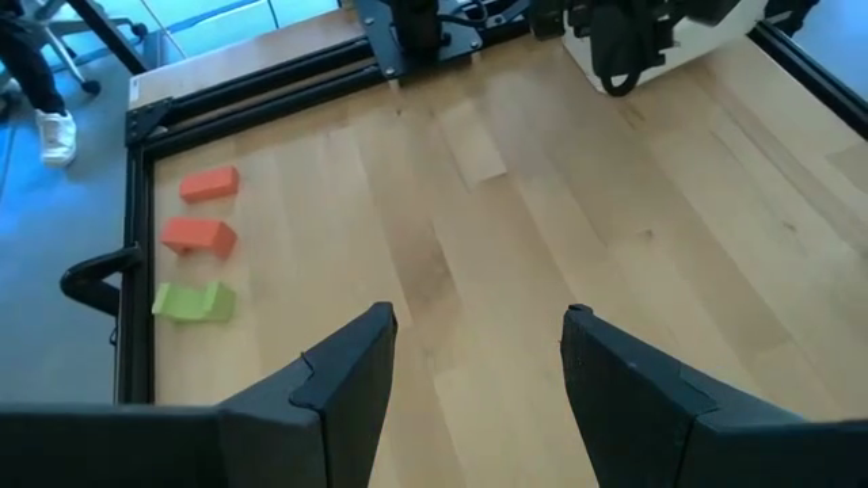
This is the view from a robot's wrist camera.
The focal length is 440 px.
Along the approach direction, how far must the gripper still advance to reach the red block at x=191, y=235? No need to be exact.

32 cm

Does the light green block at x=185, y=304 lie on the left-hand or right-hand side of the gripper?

Left

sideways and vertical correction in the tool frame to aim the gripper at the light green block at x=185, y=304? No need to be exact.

Left by 25 cm, then down by 14 cm

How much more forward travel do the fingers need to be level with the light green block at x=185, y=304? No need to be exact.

28 cm

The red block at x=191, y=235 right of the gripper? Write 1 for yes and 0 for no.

0

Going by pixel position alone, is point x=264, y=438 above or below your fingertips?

Below

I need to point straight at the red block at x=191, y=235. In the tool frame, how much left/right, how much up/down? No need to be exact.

Left by 26 cm, then down by 8 cm

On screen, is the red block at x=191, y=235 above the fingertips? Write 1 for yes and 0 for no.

1

